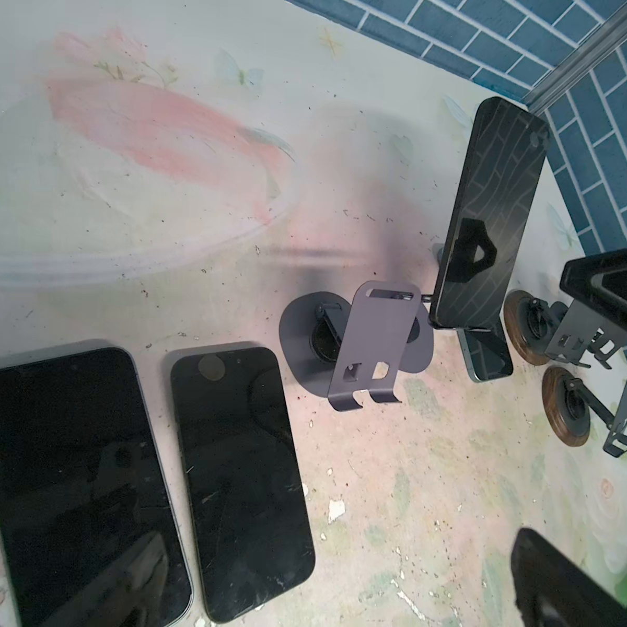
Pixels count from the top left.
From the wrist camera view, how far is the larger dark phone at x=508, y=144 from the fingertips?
256 millimeters
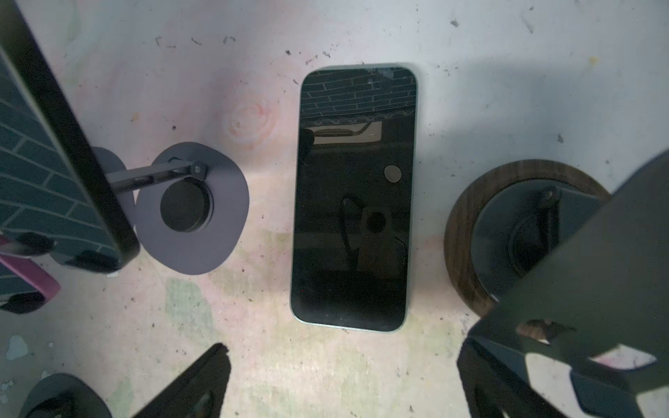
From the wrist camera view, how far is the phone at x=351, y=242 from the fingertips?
61 millimeters
